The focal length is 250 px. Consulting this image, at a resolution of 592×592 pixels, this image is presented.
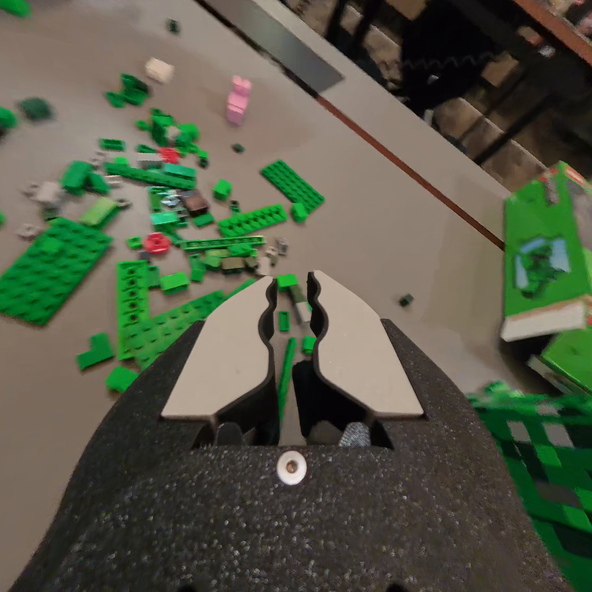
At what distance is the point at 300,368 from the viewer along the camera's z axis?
0.179 meters

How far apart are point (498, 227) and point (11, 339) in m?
0.531

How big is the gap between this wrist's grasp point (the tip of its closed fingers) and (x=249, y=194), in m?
0.130

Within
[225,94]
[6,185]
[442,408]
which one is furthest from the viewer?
[225,94]

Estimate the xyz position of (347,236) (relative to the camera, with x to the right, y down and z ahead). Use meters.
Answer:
(0.053, -0.060, 0.254)

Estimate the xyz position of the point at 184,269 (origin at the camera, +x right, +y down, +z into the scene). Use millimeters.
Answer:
(-81, -19, 181)

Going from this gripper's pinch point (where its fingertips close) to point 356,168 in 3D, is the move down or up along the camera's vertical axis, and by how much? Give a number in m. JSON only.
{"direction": "up", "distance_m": 0.149}

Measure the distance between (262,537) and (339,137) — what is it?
38.0 cm

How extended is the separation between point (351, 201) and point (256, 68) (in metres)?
0.223

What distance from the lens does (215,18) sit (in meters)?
0.347

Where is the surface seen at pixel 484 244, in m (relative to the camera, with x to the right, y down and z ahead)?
(0.258, -0.070, 0.340)

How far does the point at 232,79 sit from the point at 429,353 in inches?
14.63

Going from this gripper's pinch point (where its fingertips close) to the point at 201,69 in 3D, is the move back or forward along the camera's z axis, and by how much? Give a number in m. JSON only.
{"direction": "forward", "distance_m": 0.136}

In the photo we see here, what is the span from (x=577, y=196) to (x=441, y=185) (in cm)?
15.6

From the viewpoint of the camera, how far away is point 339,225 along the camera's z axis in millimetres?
257

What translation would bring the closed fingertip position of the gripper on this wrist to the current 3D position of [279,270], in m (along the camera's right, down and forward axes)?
(-0.012, -0.012, 0.066)

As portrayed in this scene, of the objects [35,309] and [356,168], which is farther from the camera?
[356,168]

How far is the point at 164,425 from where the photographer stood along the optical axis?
0.061 m

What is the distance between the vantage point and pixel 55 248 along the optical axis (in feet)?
0.489

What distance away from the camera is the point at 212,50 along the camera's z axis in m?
0.303

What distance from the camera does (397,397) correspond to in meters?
0.067

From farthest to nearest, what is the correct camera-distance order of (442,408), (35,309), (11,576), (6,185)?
(6,185)
(35,309)
(11,576)
(442,408)

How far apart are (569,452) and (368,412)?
120mm

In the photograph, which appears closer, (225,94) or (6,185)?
(6,185)

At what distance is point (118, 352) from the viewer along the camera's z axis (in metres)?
0.142

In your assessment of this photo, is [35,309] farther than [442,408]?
Yes

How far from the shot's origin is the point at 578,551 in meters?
0.108
